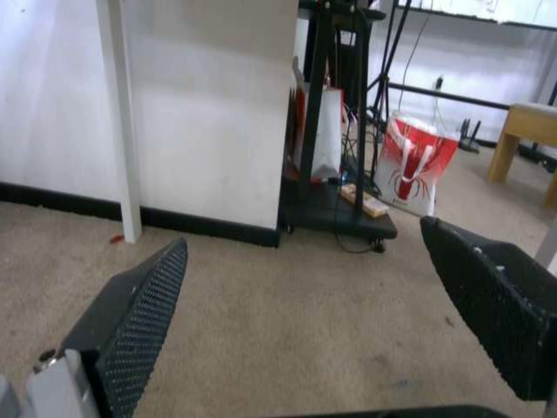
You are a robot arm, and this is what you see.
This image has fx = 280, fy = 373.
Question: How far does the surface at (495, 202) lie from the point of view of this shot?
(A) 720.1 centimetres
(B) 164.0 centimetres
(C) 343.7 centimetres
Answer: B

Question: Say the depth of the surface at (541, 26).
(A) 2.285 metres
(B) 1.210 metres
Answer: A

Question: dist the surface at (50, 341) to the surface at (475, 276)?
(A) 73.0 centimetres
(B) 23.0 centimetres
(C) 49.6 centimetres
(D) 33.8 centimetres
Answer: A

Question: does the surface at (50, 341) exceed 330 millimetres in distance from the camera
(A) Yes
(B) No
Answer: A

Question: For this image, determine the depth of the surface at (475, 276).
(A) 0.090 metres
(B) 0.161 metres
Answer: A

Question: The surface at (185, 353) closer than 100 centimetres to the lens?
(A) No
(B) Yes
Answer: B

